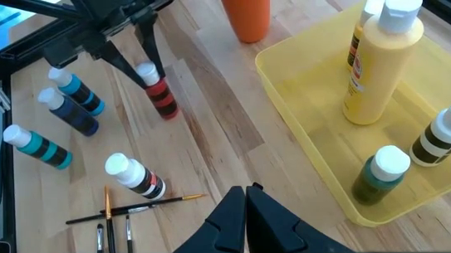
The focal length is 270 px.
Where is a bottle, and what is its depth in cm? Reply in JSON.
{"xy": [393, 30], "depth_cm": 23.2}
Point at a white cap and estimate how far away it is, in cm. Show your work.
Pixel: (391, 161)
Endpoints: (378, 178), (400, 149)
Size in pixels = √((400 - 378)² + (178 - 149)²) = 36 px
Real size ≈ 3.1 cm
Distance from the camera = focal length · real size / size in pixels = 270 · 3.1 / 36 = 23.2 cm
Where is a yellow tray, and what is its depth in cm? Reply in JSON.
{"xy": [304, 74], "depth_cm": 41.0}
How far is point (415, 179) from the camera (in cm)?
31.0
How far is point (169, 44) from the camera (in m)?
0.517
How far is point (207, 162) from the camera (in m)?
0.387
